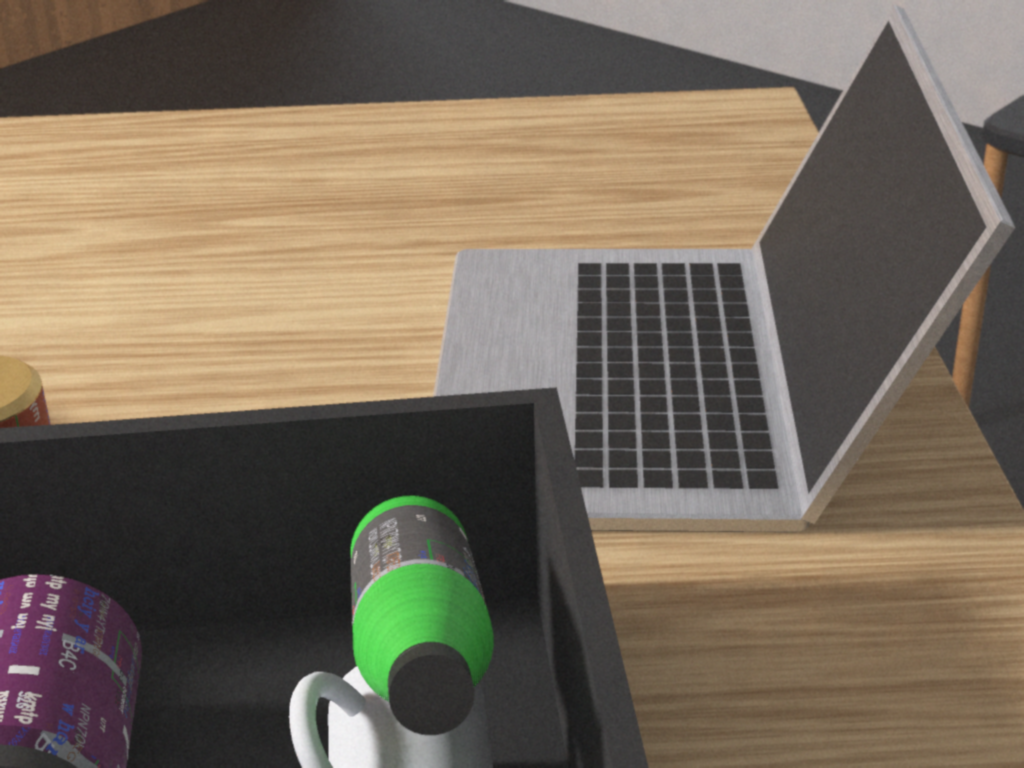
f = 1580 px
How far away from the viewer does the laptop at (754, 332) sit? Use a full sentence. -> The depth of the laptop at (754, 332) is 100.1 centimetres.
Could you work out the distance between the laptop at (754, 332) and point (313, 524)? Use a full sentence. -> From the laptop at (754, 332) to point (313, 524) it is 36.1 centimetres.
How much distance separates the camera from point (110, 653)? Use a full sentence. -> In this image, the depth of point (110, 653) is roughly 67.1 centimetres.
What's the z-distance of the bottle at (419, 613) from the camera? Use a full sentence. -> The bottle at (419, 613) appears at a camera distance of 57.7 centimetres.
i need the depth for point (313, 524)
Use a full sentence. -> Seen from the camera, point (313, 524) lies at a depth of 75.9 centimetres.
How far away does point (946, 766) sit from the point where this was shot? Use a full sentence. -> The camera sees point (946, 766) at a depth of 69.8 centimetres.
